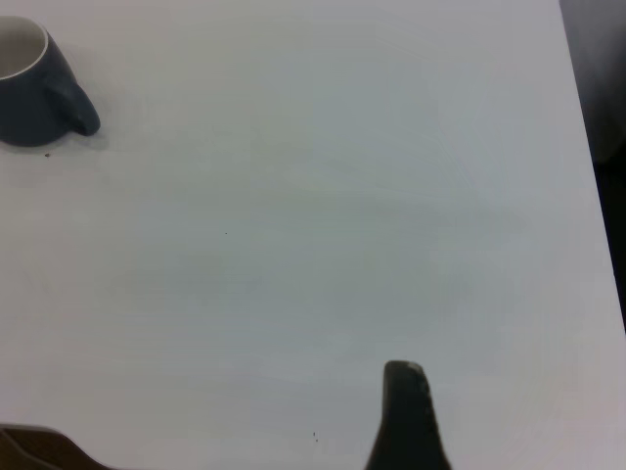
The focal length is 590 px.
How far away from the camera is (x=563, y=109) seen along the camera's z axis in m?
0.595

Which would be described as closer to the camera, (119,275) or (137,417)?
(137,417)

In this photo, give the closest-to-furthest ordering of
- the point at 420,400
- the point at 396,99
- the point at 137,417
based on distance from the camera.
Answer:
the point at 420,400
the point at 137,417
the point at 396,99

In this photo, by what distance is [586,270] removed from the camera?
1.682 ft

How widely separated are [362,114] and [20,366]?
1.224 feet

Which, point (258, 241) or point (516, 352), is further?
point (258, 241)

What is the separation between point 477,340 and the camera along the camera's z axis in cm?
48.1

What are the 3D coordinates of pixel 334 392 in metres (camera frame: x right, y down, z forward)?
(0.020, 0.117, 0.458)

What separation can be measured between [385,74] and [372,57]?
27 millimetres

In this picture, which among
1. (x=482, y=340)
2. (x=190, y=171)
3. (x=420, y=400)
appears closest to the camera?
(x=420, y=400)

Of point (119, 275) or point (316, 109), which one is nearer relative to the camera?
point (119, 275)

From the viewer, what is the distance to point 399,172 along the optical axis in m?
0.554

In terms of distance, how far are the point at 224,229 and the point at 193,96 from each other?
0.154 meters

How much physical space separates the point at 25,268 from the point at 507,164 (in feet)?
1.430

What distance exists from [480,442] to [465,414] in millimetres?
22

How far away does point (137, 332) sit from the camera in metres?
0.475

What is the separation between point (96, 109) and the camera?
0.576 metres

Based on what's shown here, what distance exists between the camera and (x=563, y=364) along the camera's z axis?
0.474m

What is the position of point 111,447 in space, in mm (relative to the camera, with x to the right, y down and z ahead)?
(-142, 150, 434)

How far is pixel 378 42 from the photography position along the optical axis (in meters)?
0.629

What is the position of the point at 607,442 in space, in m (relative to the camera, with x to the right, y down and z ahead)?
(0.224, 0.151, 0.447)

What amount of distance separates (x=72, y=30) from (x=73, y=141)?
14.3cm

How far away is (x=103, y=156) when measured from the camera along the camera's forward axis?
551 millimetres
